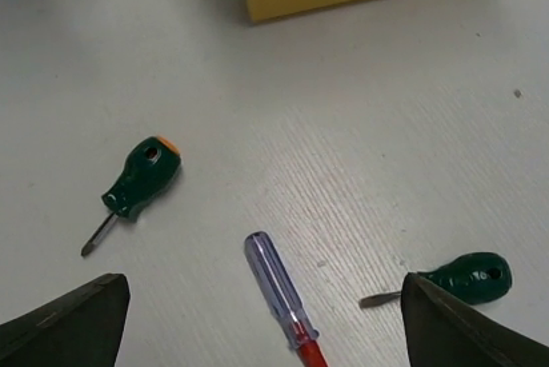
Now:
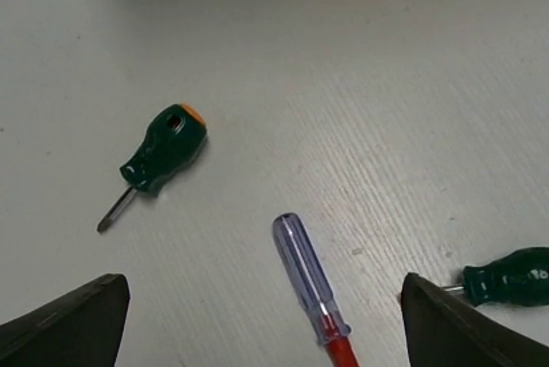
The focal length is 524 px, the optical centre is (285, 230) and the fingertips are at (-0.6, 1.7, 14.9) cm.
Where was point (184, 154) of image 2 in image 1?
[160, 182]
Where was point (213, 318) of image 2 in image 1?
[193, 330]
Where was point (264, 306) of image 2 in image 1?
[239, 317]
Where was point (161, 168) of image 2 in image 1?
[140, 195]
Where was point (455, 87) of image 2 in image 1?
[400, 115]
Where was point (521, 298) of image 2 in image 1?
[466, 297]
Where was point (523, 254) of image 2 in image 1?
[465, 259]
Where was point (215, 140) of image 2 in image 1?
[188, 169]
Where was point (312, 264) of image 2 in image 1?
[282, 277]
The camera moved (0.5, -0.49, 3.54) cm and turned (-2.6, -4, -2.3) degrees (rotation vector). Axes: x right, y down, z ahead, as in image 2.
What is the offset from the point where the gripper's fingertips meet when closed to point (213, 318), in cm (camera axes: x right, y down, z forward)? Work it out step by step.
Same point in image 1: (193, 330)
Lens distortion: small
With the camera's turn undone = (193, 330) rotated by (2.6, 4, 2.3) degrees = (227, 302)
Parallax in y = 302 - 318 = -16 px
Pixels from centre = 302 - 230 = 72 px
Depth = (focal length · move down - pixels from centre · move ahead) / parallax = (524 · (-0.49) - 72 · 3.54) / (-16) = (-256.76 - 254.88) / (-16) = -511.64 / (-16) = 32.0 cm
Right of the camera = (x - centre x) · depth / focal length = (213 - 285) · 32.0 / 524 = -4.4 cm
Down from the camera = (y - centre y) · depth / focal length = (318 - 230) · 32.0 / 524 = 5.4 cm
From the fingertips = (right, down, depth) - fingertips = (-4.4, 5.4, 32.0) - (-0.6, 1.7, 14.9) = (-3.8, 3.7, 17.1) cm
Between the fingers? no
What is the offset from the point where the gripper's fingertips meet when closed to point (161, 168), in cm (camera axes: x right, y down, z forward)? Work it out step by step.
Same point in image 1: (140, 195)
Lens distortion: small
With the camera's turn undone = (140, 195) rotated by (2.6, 4, 2.3) degrees = (180, 167)
Parallax in x = 180 - 161 = 19 px
Pixels from centre = 180 - 285 = -105 px
Depth = (focal length · move right - pixels from centre · move ahead) / parallax = (524 · 0.5 - (-105) · 3.54) / 19 = (262 - (-371.7)) / 19 = 633.7 / 19 = 33.4 cm
Right of the camera = (x - centre x) · depth / focal length = (161 - 285) · 33.4 / 524 = -7.9 cm
Down from the camera = (y - centre y) · depth / focal length = (168 - 230) · 33.4 / 524 = -4.0 cm
From the fingertips = (right, down, depth) - fingertips = (-7.9, -4.0, 33.4) - (-0.6, 1.7, 14.9) = (-7.3, -5.7, 18.5) cm
Between the fingers? no
